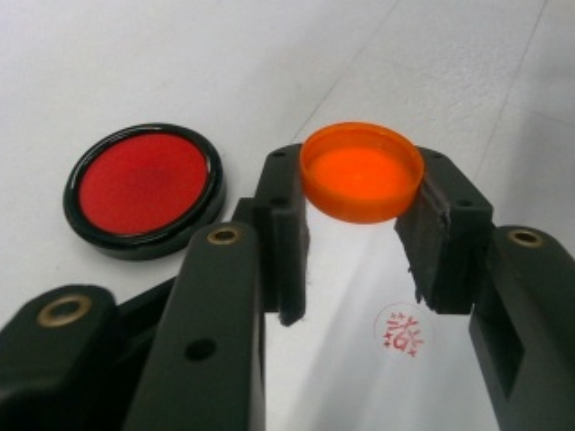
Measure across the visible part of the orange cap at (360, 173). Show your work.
Actual size: about 2.6 cm
Endpoints: (302, 173), (424, 173)
Apparent size = 424 - 302 = 122 px
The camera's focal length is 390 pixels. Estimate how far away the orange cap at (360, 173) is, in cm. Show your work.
Depth = focal length * actual size / apparent size = 390 * 2.6 / 122 = 8.3 cm
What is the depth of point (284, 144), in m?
0.204
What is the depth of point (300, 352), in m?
0.149
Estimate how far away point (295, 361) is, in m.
0.147
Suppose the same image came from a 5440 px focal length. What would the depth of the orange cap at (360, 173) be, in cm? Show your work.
Depth = focal length * actual size / apparent size = 5440 * 2.6 / 122 = 115.9 cm
